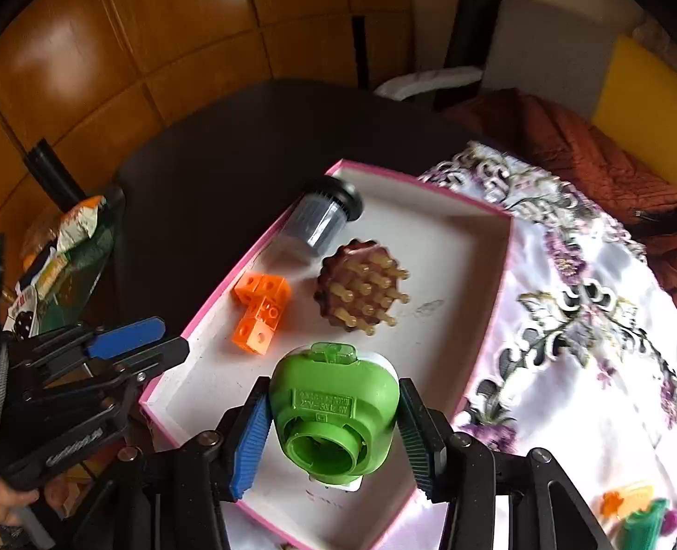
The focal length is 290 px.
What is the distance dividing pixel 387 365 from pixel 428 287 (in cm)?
13.0

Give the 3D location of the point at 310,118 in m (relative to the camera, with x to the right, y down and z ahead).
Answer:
(-0.047, -0.273, 0.438)

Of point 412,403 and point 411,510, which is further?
point 411,510

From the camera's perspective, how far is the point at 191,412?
18.0 centimetres

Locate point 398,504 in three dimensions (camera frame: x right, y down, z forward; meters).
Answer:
(0.036, 0.130, 0.123)

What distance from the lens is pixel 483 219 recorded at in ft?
0.787

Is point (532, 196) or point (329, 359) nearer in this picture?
point (329, 359)

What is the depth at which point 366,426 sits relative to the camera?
0.084 m

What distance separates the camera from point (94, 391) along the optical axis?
8.9cm

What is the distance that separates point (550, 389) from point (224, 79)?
3.333 feet

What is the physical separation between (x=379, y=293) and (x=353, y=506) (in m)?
0.141

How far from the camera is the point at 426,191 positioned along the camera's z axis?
25.8 centimetres

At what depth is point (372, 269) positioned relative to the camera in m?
0.181

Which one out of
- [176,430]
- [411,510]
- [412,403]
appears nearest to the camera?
[412,403]

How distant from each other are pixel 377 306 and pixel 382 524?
0.473 feet

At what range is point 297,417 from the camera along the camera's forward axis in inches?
3.52

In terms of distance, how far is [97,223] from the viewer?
0.376m

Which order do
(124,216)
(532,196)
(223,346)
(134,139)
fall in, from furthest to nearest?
1. (134,139)
2. (124,216)
3. (532,196)
4. (223,346)

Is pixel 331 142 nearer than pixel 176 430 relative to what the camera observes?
No

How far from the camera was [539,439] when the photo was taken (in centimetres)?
14.3

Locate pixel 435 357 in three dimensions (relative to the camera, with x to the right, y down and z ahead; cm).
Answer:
(6.9, 5.7, 18.7)

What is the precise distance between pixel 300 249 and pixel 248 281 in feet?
0.162

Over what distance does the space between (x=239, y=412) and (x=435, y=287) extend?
0.178 metres
